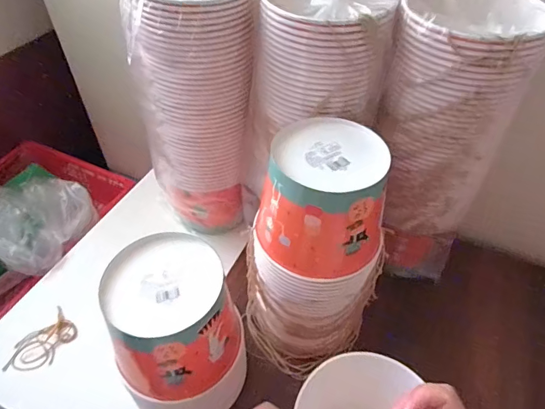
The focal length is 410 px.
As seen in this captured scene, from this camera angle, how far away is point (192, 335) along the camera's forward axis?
1.368 ft

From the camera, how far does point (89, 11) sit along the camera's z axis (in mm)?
1027

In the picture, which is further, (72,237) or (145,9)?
(72,237)

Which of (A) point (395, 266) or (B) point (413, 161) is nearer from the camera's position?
(B) point (413, 161)

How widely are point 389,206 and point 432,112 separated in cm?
17.2

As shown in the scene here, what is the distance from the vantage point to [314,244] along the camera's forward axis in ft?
1.49

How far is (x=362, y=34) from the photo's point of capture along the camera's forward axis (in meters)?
0.44

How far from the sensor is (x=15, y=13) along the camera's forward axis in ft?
3.46

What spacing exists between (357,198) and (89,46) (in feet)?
3.26

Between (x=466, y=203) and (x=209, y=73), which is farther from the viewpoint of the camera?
(x=466, y=203)

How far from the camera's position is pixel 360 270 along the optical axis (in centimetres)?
51.2

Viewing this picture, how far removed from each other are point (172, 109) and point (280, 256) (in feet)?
0.87

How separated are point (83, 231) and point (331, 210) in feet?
1.81

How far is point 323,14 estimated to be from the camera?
0.43 m

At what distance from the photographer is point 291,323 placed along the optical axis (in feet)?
1.87

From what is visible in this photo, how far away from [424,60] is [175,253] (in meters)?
0.35

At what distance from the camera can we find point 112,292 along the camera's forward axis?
0.44m

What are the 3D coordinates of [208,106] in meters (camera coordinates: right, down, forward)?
(-0.090, -0.141, 0.575)

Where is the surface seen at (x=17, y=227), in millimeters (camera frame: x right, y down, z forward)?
(-442, 38, 711)

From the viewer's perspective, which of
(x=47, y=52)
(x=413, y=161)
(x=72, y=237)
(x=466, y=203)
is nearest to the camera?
(x=413, y=161)

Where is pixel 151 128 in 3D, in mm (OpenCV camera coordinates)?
(-181, -114, 607)

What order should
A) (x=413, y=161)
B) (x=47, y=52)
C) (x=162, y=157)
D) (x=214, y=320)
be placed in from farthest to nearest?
(x=47, y=52) → (x=162, y=157) → (x=413, y=161) → (x=214, y=320)

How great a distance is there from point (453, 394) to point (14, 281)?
868mm
